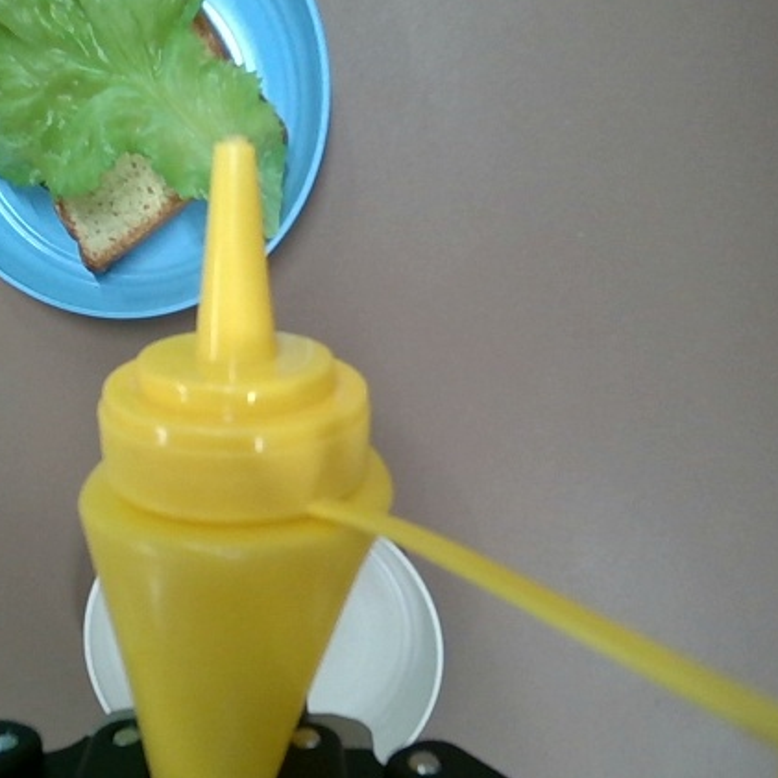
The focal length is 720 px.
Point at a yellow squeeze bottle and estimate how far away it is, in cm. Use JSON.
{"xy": [235, 424], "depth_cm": 8.8}
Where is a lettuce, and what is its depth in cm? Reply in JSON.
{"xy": [71, 72], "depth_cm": 29.9}
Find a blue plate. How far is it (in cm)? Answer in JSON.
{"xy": [268, 24], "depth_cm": 31.2}
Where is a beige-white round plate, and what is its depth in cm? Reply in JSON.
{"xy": [379, 677], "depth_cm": 41.6}
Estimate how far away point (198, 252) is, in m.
0.342
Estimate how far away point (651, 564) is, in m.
0.396
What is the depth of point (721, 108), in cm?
32.7
